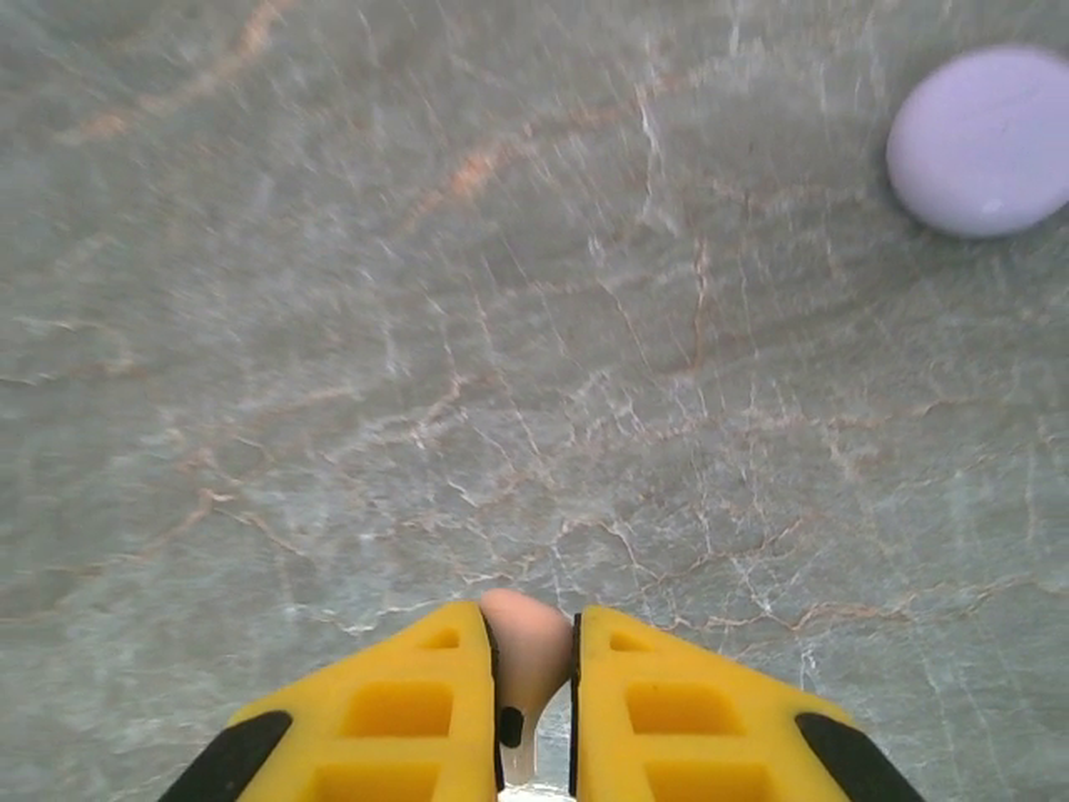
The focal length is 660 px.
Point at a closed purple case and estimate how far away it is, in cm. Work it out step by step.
Location: (986, 139)
Endpoints: (977, 52), (977, 236)
Span in pixels = 236 − 52 = 184 px
Actual span ≈ 4.9 cm
Depth = focal length × actual span ÷ span in pixels = 660 × 4.9 ÷ 184 = 17.6 cm
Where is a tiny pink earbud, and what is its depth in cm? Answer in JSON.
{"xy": [525, 635], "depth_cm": 8.8}
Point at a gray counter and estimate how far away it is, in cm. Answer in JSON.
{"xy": [418, 335], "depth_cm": 22.6}
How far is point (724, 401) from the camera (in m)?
0.20
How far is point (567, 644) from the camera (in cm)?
8.9
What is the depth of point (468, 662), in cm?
7.3
